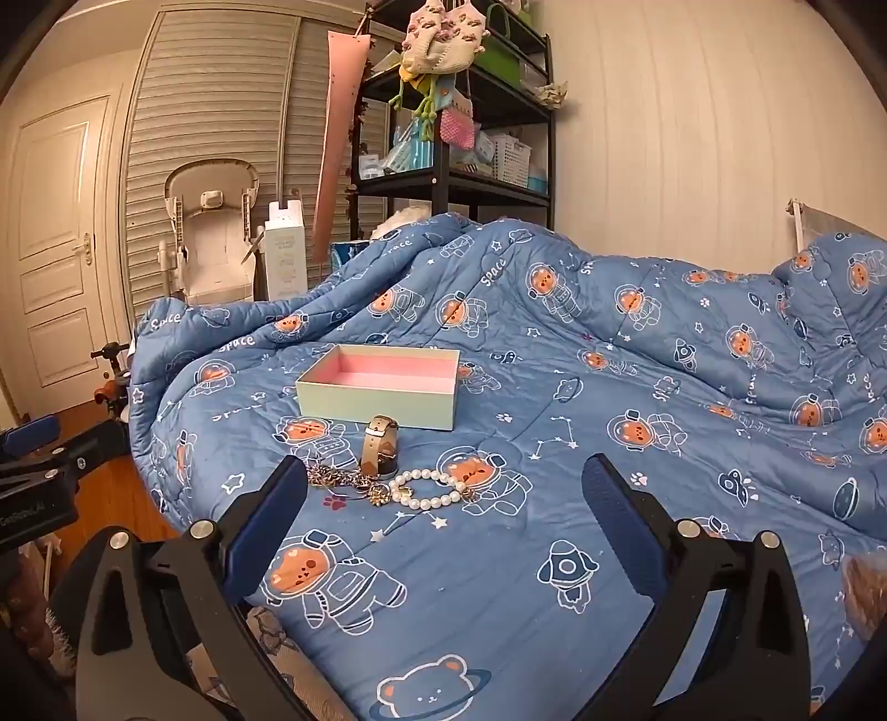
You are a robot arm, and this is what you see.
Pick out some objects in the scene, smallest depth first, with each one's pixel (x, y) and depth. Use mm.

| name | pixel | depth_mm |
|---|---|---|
| white pearl bracelet | [400, 493] | 292 |
| brown wrist watch | [378, 457] | 308 |
| green pink open box | [414, 387] | 504 |
| blue quilt | [642, 355] | 585 |
| white box | [283, 244] | 814 |
| pink knitted bag | [457, 127] | 859 |
| black metal shelf | [465, 188] | 1061 |
| beige high chair | [209, 202] | 1157 |
| black metal shelf | [496, 103] | 1193 |
| white plastic basket | [510, 164] | 1215 |

